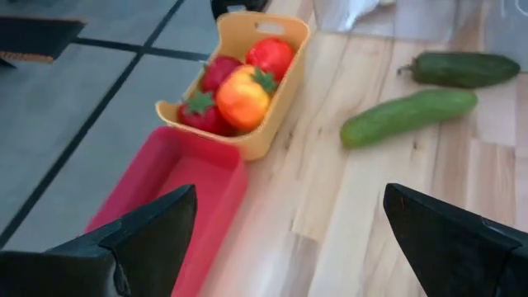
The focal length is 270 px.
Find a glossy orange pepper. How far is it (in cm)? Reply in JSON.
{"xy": [246, 90], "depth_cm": 29.9}
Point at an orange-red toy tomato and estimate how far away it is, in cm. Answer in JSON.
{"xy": [270, 56], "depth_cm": 36.0}
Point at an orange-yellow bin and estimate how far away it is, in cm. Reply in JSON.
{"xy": [239, 31], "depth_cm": 40.7}
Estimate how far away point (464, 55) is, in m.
0.341
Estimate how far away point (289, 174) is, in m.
0.341
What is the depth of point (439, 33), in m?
0.406
